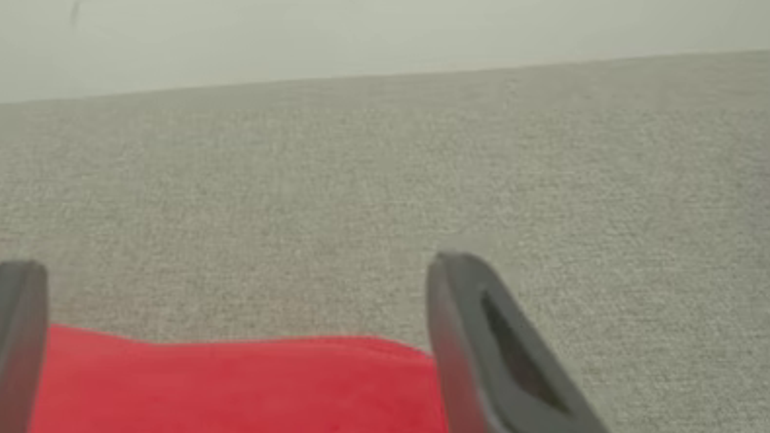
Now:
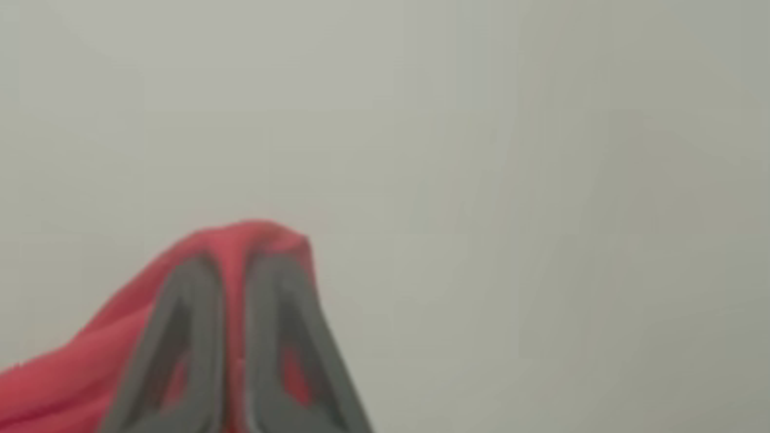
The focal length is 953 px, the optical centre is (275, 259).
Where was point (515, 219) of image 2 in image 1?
out of view
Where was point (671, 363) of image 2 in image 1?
out of view
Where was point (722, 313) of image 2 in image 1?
out of view
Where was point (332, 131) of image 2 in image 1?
out of view
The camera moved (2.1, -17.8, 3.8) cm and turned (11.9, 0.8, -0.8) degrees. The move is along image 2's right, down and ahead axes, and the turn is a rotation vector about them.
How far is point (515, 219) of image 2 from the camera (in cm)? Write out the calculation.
In image 1: out of view, so can't triangulate
Depth by eye ~ 55.7 cm
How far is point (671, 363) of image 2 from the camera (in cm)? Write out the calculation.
In image 1: out of view, so can't triangulate
Depth by eye ~ 58.6 cm
